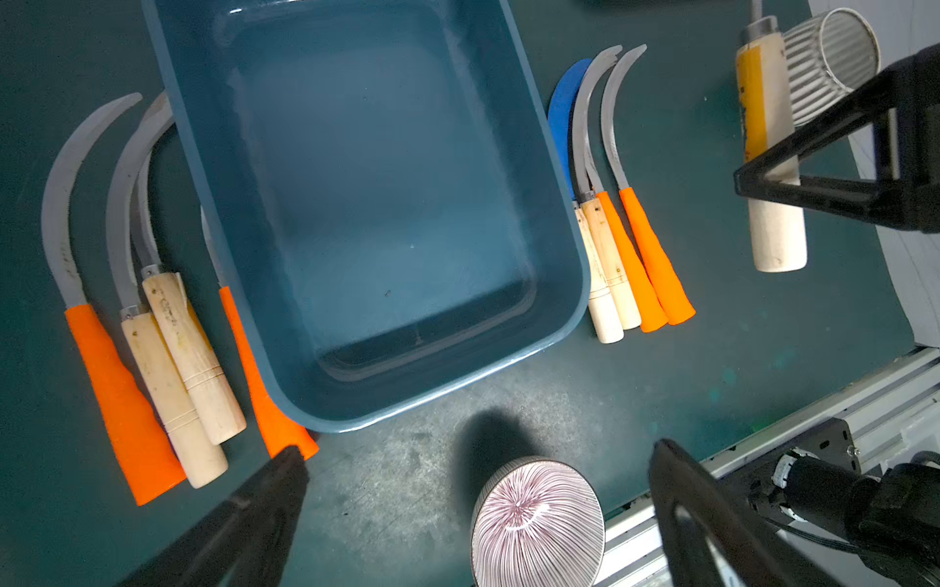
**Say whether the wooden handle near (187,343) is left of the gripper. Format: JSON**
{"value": true}

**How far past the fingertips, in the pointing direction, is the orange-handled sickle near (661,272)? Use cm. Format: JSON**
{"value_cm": 24.9}

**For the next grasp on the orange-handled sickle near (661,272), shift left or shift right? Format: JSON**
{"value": "right"}

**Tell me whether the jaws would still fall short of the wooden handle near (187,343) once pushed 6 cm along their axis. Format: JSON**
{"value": true}

